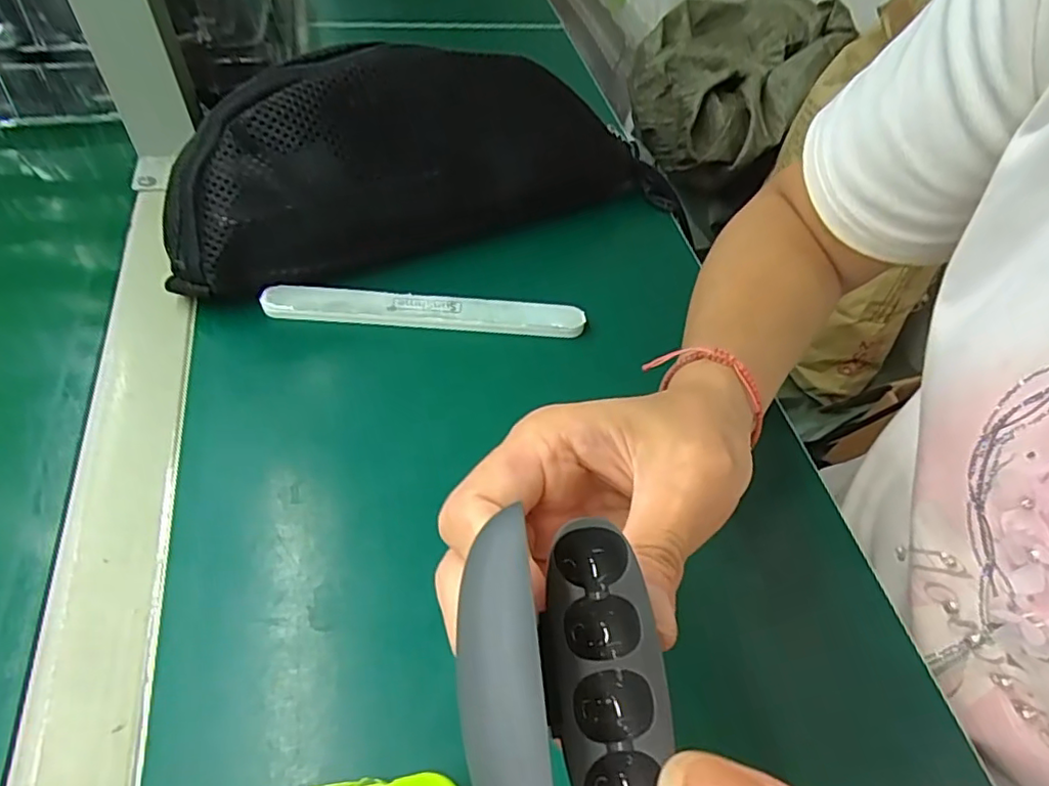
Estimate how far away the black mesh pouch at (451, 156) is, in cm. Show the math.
Opposite edges: (167, 281), (663, 175)
Actual span ≈ 30.0 cm
Span in the image = sqrt((663 - 167)^2 + (281 - 175)^2) = 507 px
Focal length ≈ 620 px
Distance = focal length * actual span / span in the image = 620 * 30.0 / 507 = 36.7 cm
